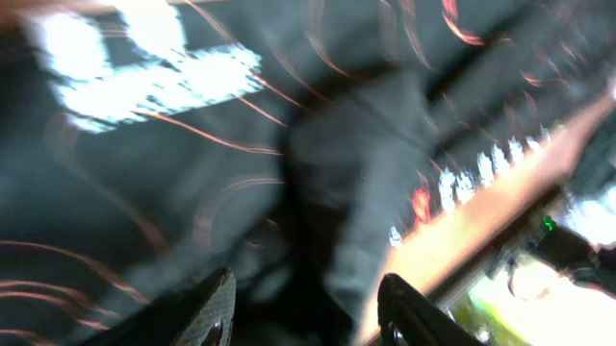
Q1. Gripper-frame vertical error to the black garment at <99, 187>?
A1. Go 2.8 cm up.

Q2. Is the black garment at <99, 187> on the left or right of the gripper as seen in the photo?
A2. That's left.

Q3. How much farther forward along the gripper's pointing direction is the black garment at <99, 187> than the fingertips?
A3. 1.0 cm.

